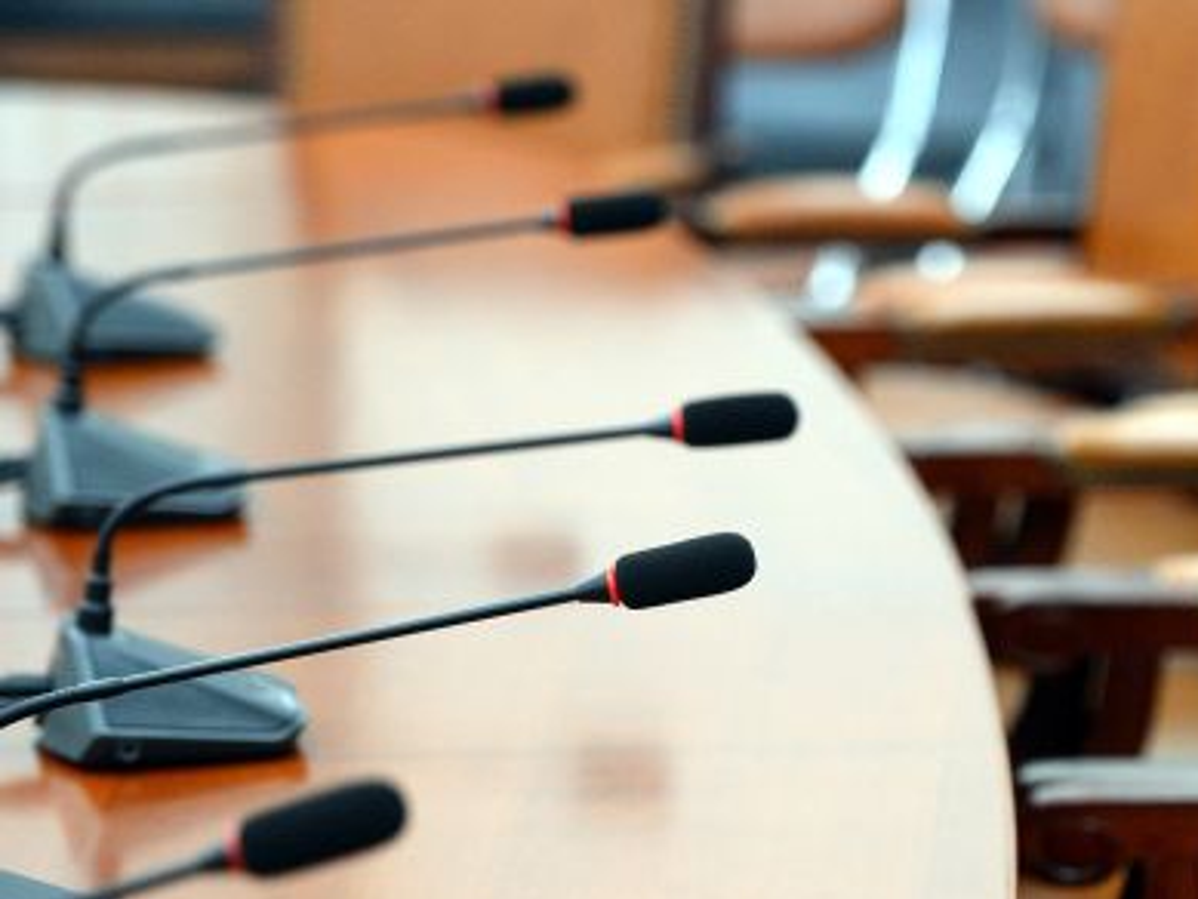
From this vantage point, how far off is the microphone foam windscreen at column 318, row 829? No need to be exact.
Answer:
Estimated at 1.7 meters.
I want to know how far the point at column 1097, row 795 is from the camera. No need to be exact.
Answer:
Close to 2.3 meters.
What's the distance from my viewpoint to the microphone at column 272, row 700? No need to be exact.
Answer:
The microphone at column 272, row 700 sits about 2.1 meters away.
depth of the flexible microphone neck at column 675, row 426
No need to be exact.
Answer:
2.2 meters from the camera.
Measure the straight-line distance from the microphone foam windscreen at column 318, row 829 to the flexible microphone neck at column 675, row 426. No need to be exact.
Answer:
Around 0.6 meters, point to point.
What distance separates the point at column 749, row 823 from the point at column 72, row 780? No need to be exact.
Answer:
Somewhere around 0.3 meters.
